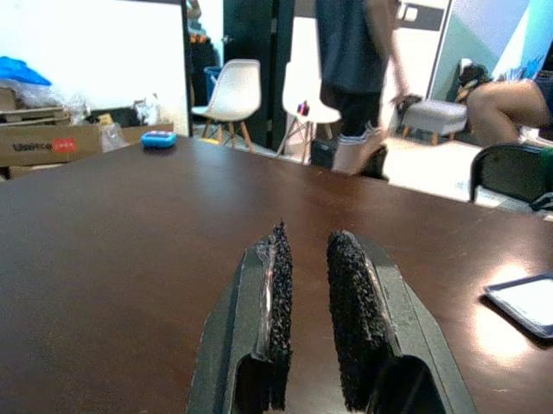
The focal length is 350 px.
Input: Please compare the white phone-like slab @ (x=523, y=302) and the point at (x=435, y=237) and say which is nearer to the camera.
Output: the white phone-like slab @ (x=523, y=302)
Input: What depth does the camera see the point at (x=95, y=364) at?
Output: roughly 25.7 cm
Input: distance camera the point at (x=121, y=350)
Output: roughly 27.0 cm
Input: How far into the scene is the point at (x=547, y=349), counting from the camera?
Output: roughly 29.5 cm
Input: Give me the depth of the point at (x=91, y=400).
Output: roughly 23.0 cm
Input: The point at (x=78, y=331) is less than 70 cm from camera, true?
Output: yes
